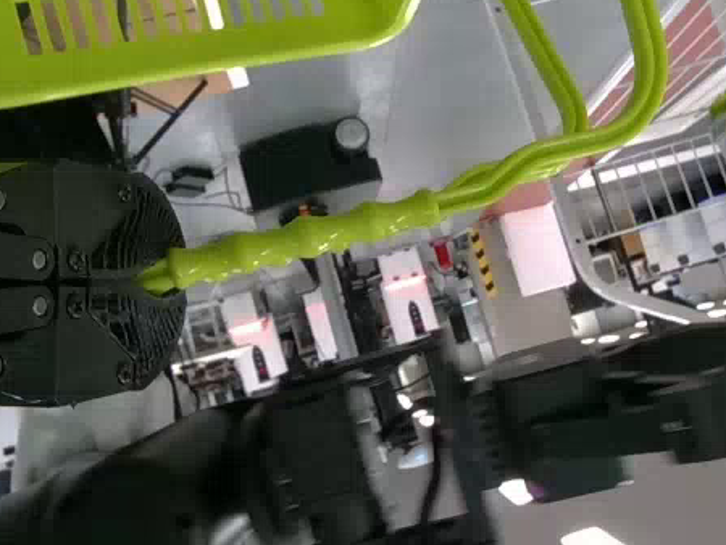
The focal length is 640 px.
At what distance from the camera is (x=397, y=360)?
0.966 feet

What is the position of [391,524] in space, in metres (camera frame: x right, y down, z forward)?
(0.013, 0.118, 0.294)

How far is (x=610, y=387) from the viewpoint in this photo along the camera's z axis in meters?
0.25

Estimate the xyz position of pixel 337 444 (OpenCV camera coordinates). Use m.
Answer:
(-0.011, 0.079, 0.290)

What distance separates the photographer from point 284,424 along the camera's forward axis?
0.950ft

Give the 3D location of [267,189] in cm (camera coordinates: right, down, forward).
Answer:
(-40.9, -35.7, 276.6)

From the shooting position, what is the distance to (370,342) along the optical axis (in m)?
3.01

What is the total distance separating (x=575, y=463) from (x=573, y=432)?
0.65 inches

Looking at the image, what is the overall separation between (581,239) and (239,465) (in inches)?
18.43

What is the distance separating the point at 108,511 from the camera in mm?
254

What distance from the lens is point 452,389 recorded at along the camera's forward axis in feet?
0.88

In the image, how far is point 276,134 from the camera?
8.991ft

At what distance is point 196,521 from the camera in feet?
0.85

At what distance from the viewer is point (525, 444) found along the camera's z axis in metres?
0.26
